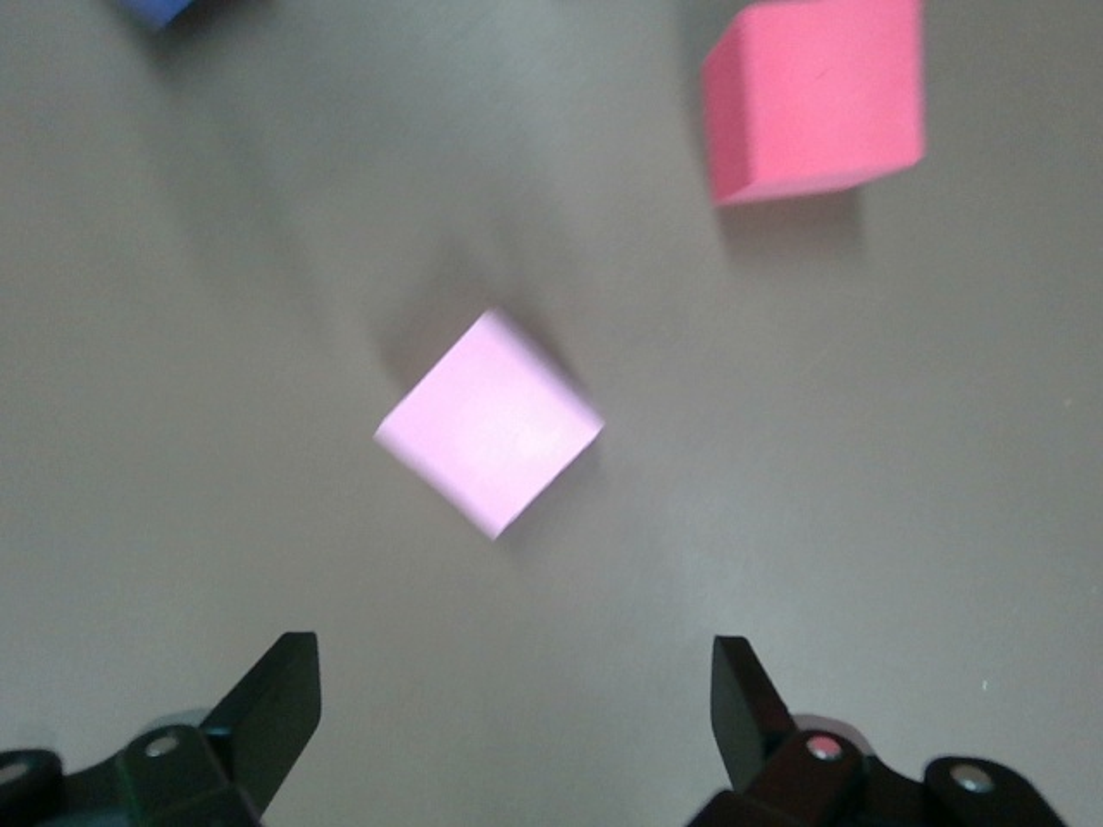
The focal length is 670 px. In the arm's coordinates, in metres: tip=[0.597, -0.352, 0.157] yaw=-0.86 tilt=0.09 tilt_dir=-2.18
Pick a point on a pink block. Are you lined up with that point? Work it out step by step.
Pink block: pixel (814, 81)
Going straight down, the gripper lands at: (528, 492)
Gap right in the image ~ 0.107 m
Gap up in the image ~ 0.164 m
Image right, in the arm's axes = (cos(yaw), sin(yaw)) = (cos(-0.86), sin(-0.86)) = (0.652, -0.758)
Image up, in the arm's axes = (-sin(yaw), cos(yaw)) = (0.758, 0.652)
Move = gap right * image right + gap up * image up = 0.107 * (0.652, -0.758) + 0.164 * (0.758, 0.652) = (0.194, 0.026) m
New position = tip + move = (0.597, -0.352) + (0.194, 0.026) = (0.791, -0.326) m
Distance to move = sqrt(0.194**2 + 0.026**2) = 0.196 m
Lined up (within 0.02 m)? 0.196 >= 0.02, so no
